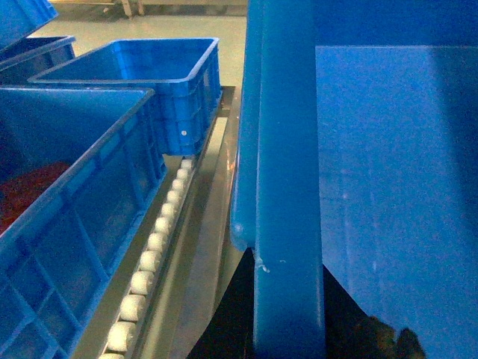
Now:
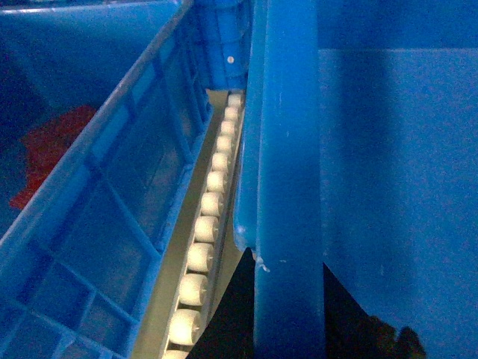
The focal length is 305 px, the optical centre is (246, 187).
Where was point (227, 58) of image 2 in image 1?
[181, 132]
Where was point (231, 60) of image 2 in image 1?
[184, 133]
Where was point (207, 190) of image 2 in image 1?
[154, 231]
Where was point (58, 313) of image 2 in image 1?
[26, 297]
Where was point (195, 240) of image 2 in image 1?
[139, 269]
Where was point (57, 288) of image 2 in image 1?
[29, 278]
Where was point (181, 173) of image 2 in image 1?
[134, 217]
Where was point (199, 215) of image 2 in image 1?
[145, 250]
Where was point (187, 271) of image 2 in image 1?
[130, 294]
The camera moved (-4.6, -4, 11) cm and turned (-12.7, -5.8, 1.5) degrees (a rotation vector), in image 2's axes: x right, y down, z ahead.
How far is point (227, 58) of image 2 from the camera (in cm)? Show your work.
In image 1: (181, 132)
Lens distortion: small
With the camera's turn undone = (181, 132) rotated by (12.7, 5.8, -1.5) degrees = (207, 61)
Parallax in x = 207 - 227 = -20 px
Pixels from centre = 207 - 246 = -39 px
Depth = (focal length × move right - pixels from centre × move ahead) / parallax = (305 × (-4.6) - (-39) × 11) / (-20) = (-1403 - (-429)) / (-20) = -974 / (-20) = 48.7 cm
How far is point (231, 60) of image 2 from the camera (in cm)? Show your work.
In image 1: (184, 133)
Lens distortion: small
With the camera's turn undone = (184, 133) rotated by (12.7, 5.8, -1.5) degrees = (210, 62)
Parallax in x = 210 - 231 = -21 px
Pixels from centre = 210 - 246 = -36 px
Depth = (focal length × move right - pixels from centre × move ahead) / parallax = (305 × (-4.6) - (-36) × 11) / (-21) = (-1403 - (-396)) / (-21) = -1007 / (-21) = 48.0 cm
